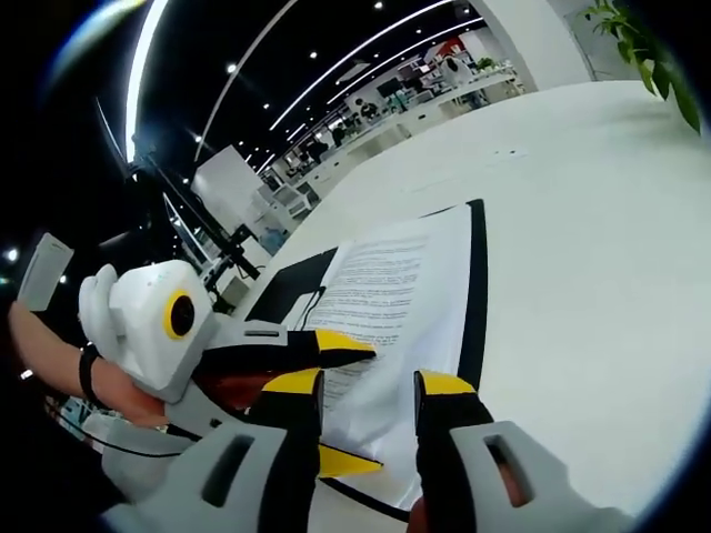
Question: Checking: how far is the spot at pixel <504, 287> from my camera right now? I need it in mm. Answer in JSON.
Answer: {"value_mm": 160}

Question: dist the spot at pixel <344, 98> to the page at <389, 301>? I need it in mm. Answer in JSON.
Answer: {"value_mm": 6142}

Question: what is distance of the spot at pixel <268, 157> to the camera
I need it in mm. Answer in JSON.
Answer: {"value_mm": 4834}

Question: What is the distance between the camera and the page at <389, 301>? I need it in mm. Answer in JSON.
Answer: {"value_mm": 220}

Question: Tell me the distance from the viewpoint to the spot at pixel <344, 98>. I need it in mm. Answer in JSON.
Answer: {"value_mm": 4600}

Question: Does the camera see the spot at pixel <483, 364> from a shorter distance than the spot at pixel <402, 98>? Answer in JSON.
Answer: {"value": true}

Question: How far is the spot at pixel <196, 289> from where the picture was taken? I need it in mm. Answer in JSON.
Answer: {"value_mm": 114}

